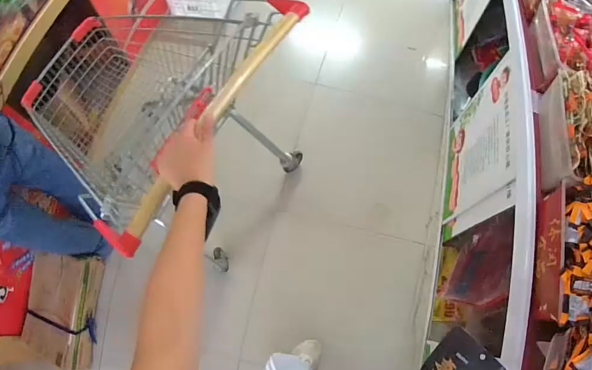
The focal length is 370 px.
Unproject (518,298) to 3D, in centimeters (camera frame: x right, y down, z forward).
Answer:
(45.9, 22.7, 63.2)

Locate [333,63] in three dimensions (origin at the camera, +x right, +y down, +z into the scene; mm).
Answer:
(154, -545, 1566)

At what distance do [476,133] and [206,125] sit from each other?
0.943 metres

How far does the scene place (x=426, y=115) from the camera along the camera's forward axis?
1.528m

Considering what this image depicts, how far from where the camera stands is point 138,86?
4.637 ft

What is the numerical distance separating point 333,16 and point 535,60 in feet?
3.524

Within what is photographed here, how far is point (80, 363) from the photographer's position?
1085 millimetres

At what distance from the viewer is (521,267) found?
0.648 meters

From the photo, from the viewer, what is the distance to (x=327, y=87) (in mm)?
1539

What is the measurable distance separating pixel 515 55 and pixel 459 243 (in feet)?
2.394

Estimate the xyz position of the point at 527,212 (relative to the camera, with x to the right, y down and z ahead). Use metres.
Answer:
(0.497, 0.046, 0.677)

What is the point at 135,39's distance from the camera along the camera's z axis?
144.2cm

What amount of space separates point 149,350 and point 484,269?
1228 millimetres

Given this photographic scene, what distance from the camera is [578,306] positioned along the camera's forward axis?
0.486m

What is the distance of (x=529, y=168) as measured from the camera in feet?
2.351

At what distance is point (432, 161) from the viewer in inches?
58.12
